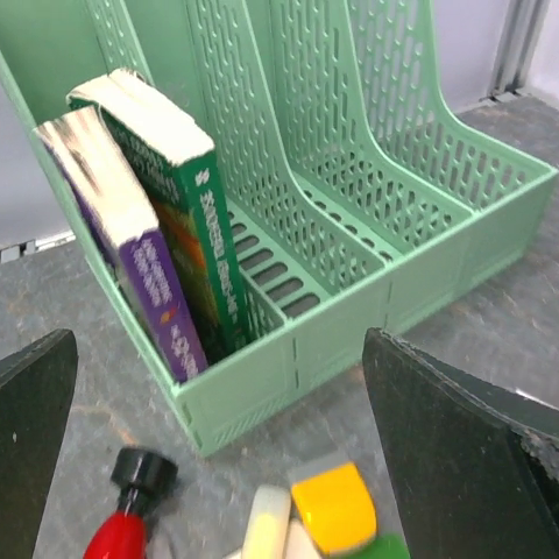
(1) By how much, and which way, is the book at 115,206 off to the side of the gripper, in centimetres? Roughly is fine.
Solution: From here, 5 cm left.
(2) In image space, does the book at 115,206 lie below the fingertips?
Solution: No.
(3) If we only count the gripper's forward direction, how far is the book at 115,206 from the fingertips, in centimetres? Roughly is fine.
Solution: 8 cm more.
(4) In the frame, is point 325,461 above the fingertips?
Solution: No.
